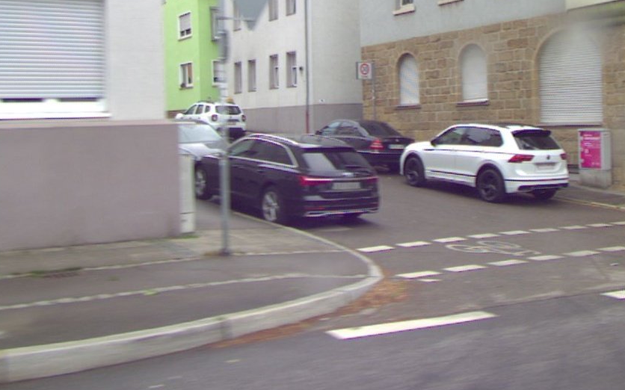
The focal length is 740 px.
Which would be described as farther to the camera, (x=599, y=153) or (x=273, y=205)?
(x=599, y=153)

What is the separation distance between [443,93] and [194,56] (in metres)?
21.0

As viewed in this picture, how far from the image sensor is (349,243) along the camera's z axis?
1044 centimetres

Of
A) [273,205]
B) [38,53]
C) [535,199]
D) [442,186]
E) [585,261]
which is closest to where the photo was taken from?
[585,261]

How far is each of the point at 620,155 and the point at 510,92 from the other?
12.8ft

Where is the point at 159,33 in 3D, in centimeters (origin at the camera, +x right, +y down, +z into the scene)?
(-221, -223, 1049)

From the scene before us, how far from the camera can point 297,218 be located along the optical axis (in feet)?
42.8

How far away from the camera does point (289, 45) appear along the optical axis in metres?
31.0

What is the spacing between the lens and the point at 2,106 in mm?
9695

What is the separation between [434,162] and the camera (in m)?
17.4

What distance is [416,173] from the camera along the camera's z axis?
1820 cm

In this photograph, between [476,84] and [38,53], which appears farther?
[476,84]

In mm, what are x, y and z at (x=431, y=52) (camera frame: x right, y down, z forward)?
(3841, -4418, 23356)

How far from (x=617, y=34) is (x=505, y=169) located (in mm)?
4967

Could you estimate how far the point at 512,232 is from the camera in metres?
11.3

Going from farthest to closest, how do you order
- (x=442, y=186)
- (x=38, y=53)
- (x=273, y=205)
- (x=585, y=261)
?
(x=442, y=186), (x=273, y=205), (x=38, y=53), (x=585, y=261)

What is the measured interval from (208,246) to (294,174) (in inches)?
128

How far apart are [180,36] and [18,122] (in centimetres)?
3373

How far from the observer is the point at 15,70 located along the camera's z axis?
31.5 feet

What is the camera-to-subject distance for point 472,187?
1734 centimetres

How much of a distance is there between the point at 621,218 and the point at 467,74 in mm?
10020

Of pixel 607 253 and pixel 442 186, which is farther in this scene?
pixel 442 186

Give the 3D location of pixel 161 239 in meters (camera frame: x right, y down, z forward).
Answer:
(-2.05, 0.57, 10.21)
